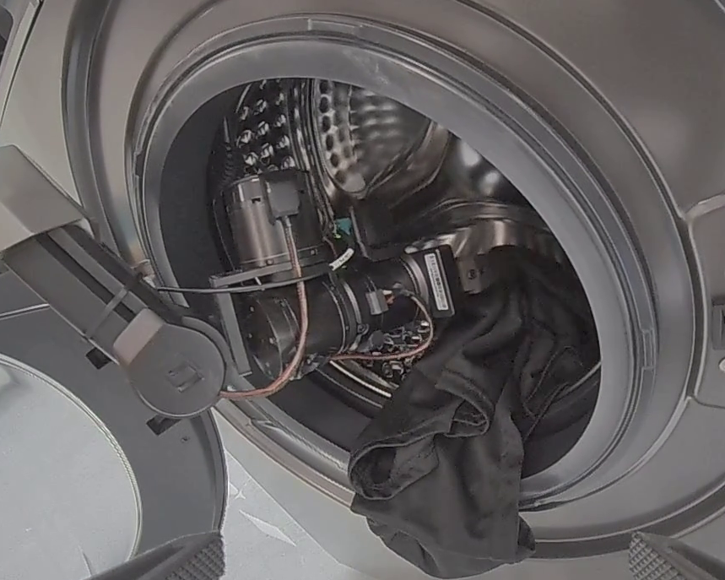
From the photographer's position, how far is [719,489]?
163 mm

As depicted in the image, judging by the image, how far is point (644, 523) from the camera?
21.0 cm

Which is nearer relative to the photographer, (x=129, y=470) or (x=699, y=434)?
(x=699, y=434)

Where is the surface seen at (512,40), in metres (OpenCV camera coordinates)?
(0.044, -0.077, 0.119)

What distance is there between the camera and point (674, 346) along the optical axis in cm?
14.5

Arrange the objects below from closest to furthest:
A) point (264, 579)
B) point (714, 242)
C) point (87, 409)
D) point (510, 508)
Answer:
point (714, 242) → point (510, 508) → point (87, 409) → point (264, 579)

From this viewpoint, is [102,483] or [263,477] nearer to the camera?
[102,483]

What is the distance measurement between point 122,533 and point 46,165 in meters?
0.323

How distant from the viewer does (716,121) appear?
9.7cm

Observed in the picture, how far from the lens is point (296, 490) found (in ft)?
1.492

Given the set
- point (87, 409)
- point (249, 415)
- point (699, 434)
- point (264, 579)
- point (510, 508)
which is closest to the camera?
point (699, 434)

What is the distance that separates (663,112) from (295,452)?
0.395 metres

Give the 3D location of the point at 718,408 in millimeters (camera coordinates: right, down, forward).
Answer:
(150, 49, 145)

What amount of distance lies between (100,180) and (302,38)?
0.214m

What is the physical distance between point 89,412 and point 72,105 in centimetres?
23.8

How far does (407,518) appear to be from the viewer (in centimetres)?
26.8

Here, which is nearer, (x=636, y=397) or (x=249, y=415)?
(x=636, y=397)

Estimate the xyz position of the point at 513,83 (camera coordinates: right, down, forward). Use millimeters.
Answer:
(46, -66, 127)

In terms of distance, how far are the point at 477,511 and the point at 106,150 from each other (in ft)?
1.091

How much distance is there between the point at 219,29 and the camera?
0.170m

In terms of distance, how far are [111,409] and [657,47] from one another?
41.3 centimetres

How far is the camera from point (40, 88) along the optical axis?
25.2 centimetres

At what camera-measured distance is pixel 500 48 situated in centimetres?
12.3
